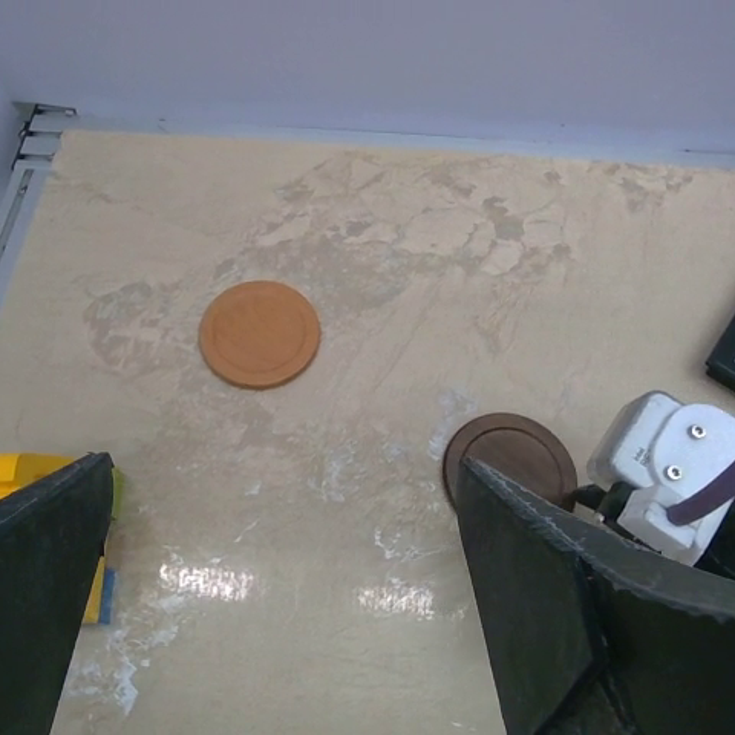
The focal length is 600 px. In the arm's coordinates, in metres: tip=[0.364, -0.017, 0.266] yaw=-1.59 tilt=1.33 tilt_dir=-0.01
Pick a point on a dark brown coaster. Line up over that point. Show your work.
Dark brown coaster: pixel (512, 443)
Spot straight below the gripper: (305, 600)
Offset right in the picture: about 0.142 m
Offset up in the picture: about 0.101 m
Picture right, in the arm's axes = (cos(yaw), sin(yaw)) = (cos(-1.59), sin(-1.59)) = (-0.019, -1.000)
Picture up, in the arm's axes = (-sin(yaw), cos(yaw)) = (1.000, -0.019)
Move = offset right * picture right + offset up * picture up = 0.142 * (-0.019, -1.000) + 0.101 * (1.000, -0.019) = (0.098, -0.144) m
Target = tip + move = (0.364, -0.017) + (0.098, -0.144) = (0.462, -0.161) m
Distance to move = sqrt(0.098^2 + (-0.144)^2) = 0.174 m
Lined up already (within 0.02 m)? 0.174 >= 0.02, so no
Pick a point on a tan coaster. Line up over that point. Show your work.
Tan coaster: pixel (261, 328)
Spot straight below the gripper: (305, 600)
Offset right in the picture: about -0.034 m
Offset up in the picture: about 0.190 m
Picture right, in the arm's axes = (cos(yaw), sin(yaw)) = (cos(-1.59), sin(-1.59)) = (-0.019, -1.000)
Picture up, in the arm's axes = (-sin(yaw), cos(yaw)) = (1.000, -0.019)
Move = offset right * picture right + offset up * picture up = -0.034 * (-0.019, -1.000) + 0.190 * (1.000, -0.019) = (0.191, 0.030) m
Target = tip + move = (0.364, -0.017) + (0.191, 0.030) = (0.555, 0.013) m
Distance to move = sqrt(0.191^2 + 0.030^2) = 0.193 m
Lined up already (within 0.02 m)? 0.193 >= 0.02, so no
